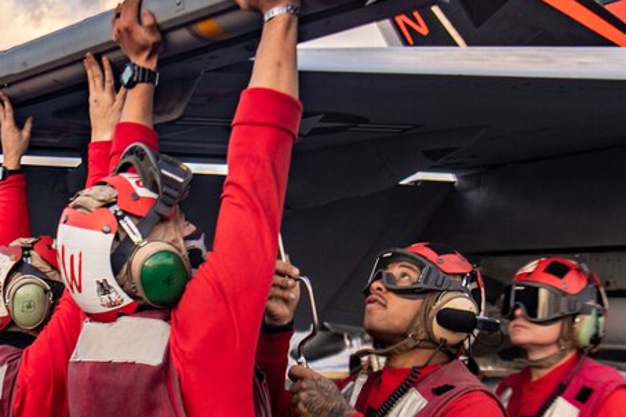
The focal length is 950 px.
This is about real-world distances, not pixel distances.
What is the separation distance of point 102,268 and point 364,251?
482 centimetres

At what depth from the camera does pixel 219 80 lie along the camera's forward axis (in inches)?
163

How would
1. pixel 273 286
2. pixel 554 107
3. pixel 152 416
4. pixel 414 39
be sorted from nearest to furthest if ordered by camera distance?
pixel 152 416
pixel 273 286
pixel 554 107
pixel 414 39

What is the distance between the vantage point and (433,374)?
98.0 inches

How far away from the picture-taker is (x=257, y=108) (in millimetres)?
2047

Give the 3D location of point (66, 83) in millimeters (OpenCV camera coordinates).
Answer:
(-917, -468, 3485)

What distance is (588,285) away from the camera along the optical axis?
3.23 m

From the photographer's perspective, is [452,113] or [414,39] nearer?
[452,113]

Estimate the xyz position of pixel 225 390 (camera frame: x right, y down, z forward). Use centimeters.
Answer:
(-17, 35, 182)

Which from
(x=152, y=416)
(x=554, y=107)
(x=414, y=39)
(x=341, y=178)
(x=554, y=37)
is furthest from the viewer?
(x=414, y=39)

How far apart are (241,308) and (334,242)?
4815 mm

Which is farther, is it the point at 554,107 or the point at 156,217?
the point at 554,107

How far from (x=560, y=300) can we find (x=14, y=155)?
6.58ft

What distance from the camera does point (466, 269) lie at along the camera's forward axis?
8.79 ft

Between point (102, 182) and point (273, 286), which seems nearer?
point (102, 182)

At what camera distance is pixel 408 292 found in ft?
8.58

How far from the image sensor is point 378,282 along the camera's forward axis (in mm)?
2657

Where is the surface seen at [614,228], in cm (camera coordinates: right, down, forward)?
(166, 12, 571)

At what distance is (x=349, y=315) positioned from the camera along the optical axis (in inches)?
282

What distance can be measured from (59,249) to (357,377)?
54.1 inches

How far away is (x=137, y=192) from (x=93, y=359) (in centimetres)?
36

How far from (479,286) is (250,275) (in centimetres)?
105

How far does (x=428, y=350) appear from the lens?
104 inches
